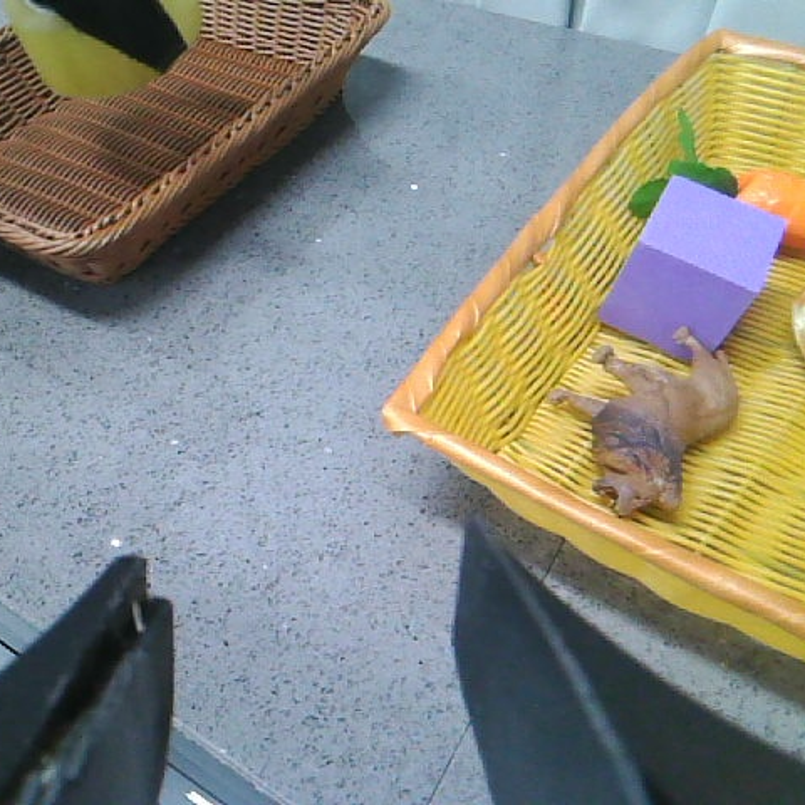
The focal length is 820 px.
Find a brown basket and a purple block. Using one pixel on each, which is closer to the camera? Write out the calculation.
Brown basket: pixel (81, 160), depth ≈ 58.5 cm
Purple block: pixel (691, 259), depth ≈ 39.5 cm
Compare the depths: 39.5 < 58.5
Closer to the camera: purple block
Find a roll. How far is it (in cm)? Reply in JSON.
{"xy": [88, 51], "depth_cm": 46.4}
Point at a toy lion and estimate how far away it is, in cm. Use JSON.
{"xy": [658, 428], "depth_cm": 36.3}
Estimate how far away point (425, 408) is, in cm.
35.0
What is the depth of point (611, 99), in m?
0.624
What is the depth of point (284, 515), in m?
0.396
